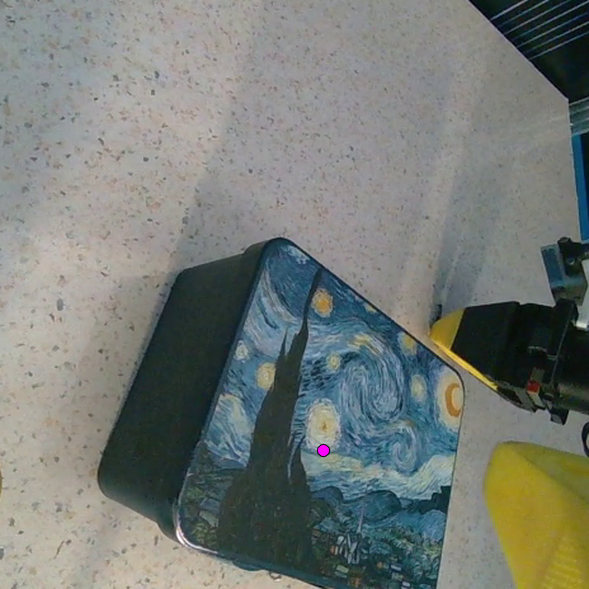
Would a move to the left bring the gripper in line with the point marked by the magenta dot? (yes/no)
no

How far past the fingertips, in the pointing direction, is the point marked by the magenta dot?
about 9.3 centimetres

